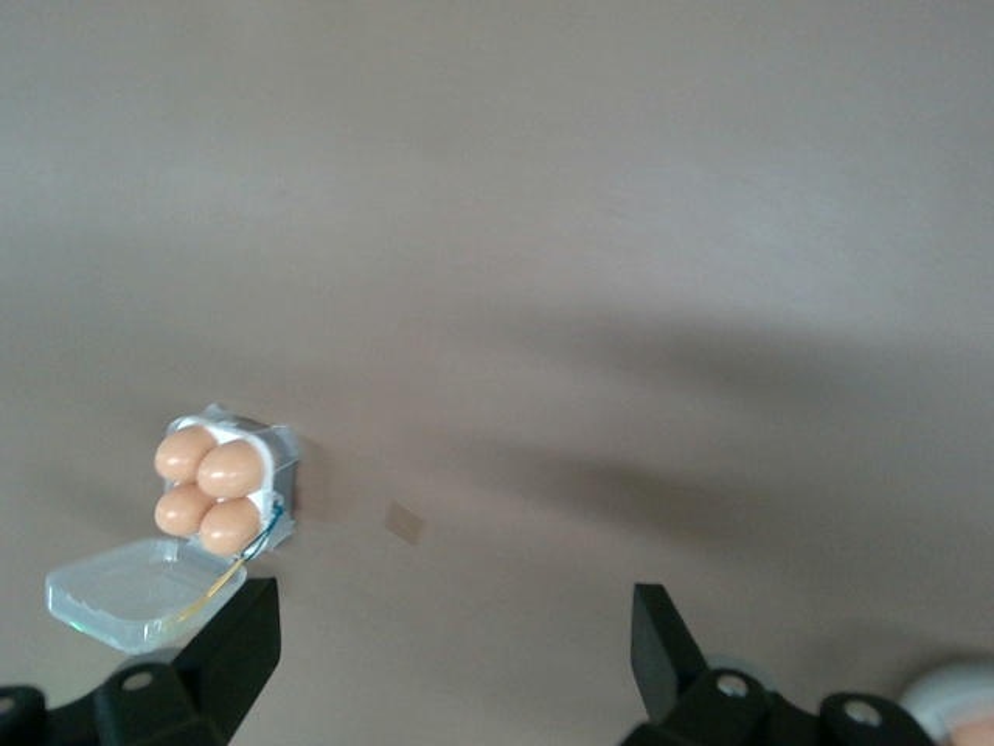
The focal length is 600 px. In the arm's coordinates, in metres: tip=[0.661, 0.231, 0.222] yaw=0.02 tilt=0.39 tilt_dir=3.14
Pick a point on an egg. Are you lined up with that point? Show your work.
Egg: at (233, 470)
Spot straight below the gripper: (619, 433)
Offset right in the image ~ -0.267 m
Offset up in the image ~ -0.034 m
Image right, in the arm's axes = (cos(yaw), sin(yaw)) = (cos(0.02), sin(0.02)) = (1.000, 0.020)
Image up, in the arm's axes = (-sin(yaw), cos(yaw)) = (-0.020, 1.000)
Move = offset right * image right + offset up * image up = -0.267 * (1.000, 0.020) + (-0.034) * (-0.020, 1.000) = (-0.266, -0.039) m
New position = tip + move = (0.661, 0.231) + (-0.266, -0.039) = (0.395, 0.192) m
Length of the move = sqrt((-0.266)**2 + (-0.039)**2) = 0.269 m
Lined up (within 0.02 m)? 0.269 >= 0.02, so no
